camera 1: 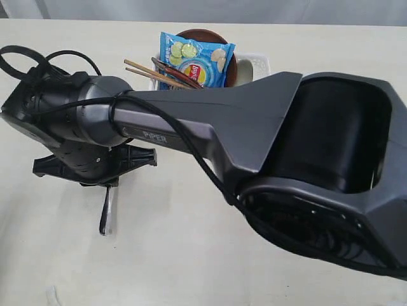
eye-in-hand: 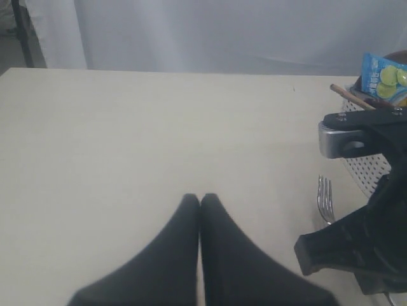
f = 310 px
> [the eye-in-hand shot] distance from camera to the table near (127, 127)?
49.3 cm
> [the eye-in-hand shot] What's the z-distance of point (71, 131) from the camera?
47.7 cm
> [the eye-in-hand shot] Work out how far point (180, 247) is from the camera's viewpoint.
7.8 cm
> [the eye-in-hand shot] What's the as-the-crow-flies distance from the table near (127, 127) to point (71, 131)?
8.1 cm
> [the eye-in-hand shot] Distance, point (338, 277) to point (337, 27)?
74.8 cm
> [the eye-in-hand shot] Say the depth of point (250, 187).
39.2 cm
